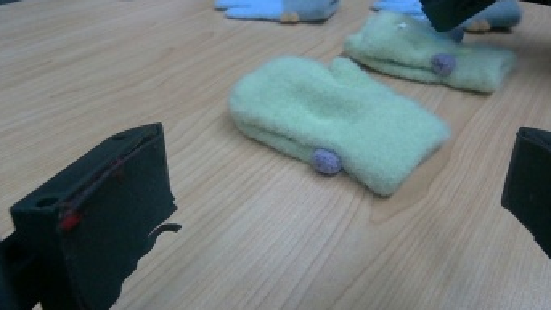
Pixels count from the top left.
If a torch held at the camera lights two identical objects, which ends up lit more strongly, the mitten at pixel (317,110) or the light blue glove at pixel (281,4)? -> The mitten
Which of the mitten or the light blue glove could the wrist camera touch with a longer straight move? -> The light blue glove
